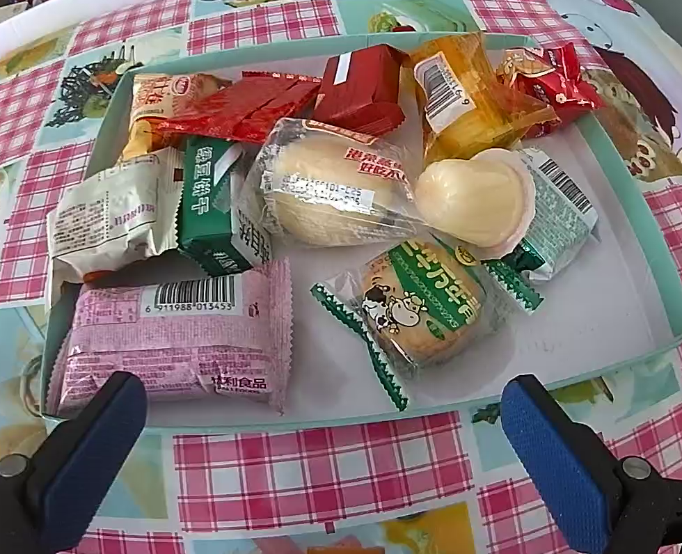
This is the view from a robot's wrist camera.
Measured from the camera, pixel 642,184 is 22.0 centimetres away.
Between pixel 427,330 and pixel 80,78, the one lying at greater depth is pixel 80,78.
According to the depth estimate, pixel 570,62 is 21.2 centimetres from the camera.
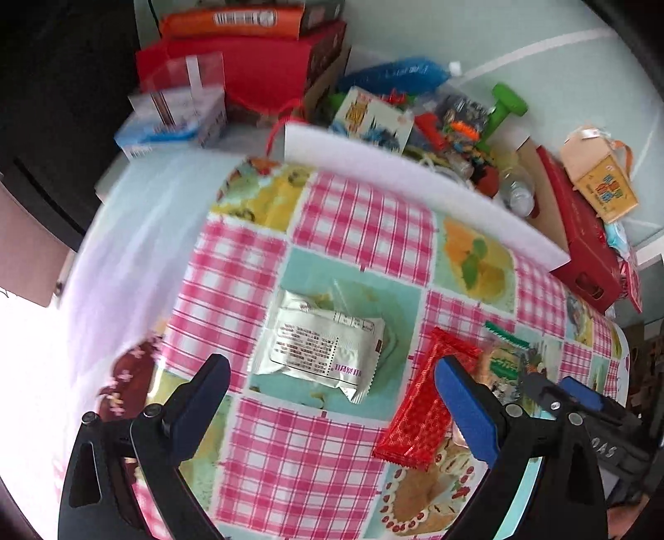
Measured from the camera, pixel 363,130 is 28.0 centimetres away.
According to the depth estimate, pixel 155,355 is 16.0 centimetres from the camera.
